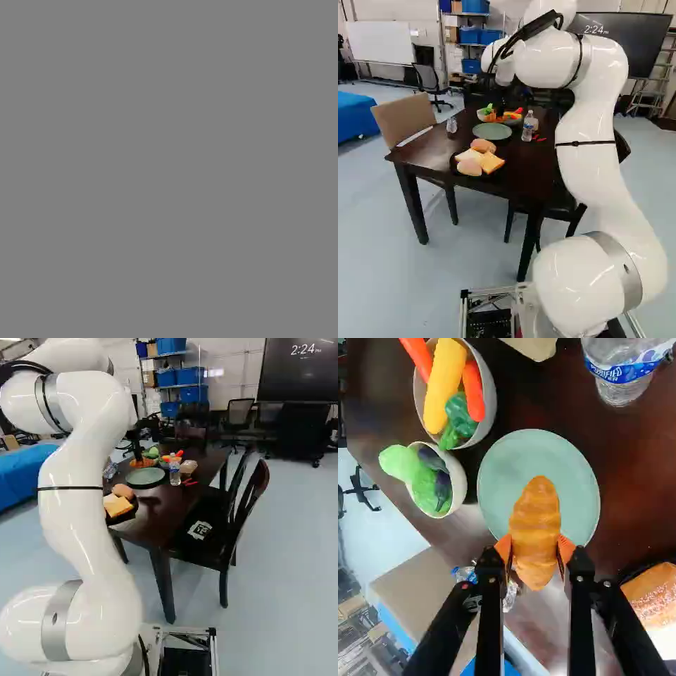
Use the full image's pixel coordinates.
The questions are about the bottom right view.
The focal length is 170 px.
How far does the camera sit from the croissant at (536, 522)?
Answer: 15.9 cm
Where along the depth axis is point (660, 532), counting from the camera?
Answer: 21.7 cm
How far from the camera would you say point (562, 648) is?
Answer: 39.6 cm
Which is the closer of the two, the smaller bowl at (458, 482) or the round green plate at (576, 489)?
Answer: The round green plate
how far away is point (361, 642) from the camera in this shot
Answer: 474.1 cm
